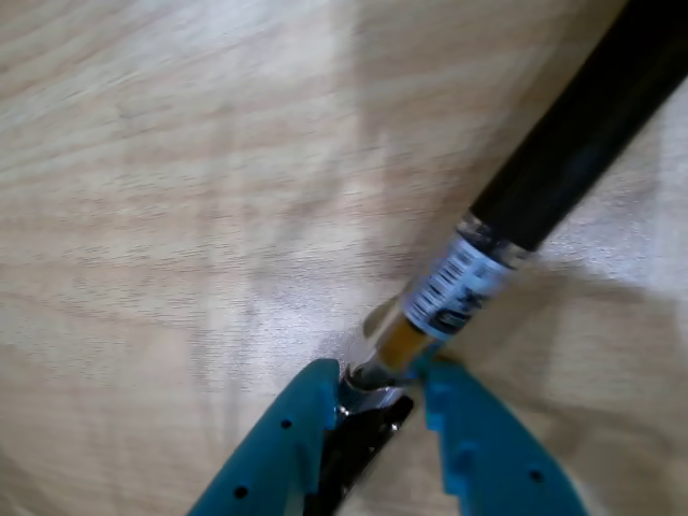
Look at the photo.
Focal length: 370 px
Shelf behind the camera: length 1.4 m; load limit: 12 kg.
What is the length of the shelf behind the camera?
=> The shelf behind the camera is 1.4 m long.
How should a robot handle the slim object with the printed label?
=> Grip it gently across its narrow width near the middle so that it doesn't roll or get crushed.
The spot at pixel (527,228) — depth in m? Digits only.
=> 0.104
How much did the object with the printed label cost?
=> Can't tell from the photo.
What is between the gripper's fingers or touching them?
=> A slim pen-like object with black ends and a clear middle section is between the fingers.
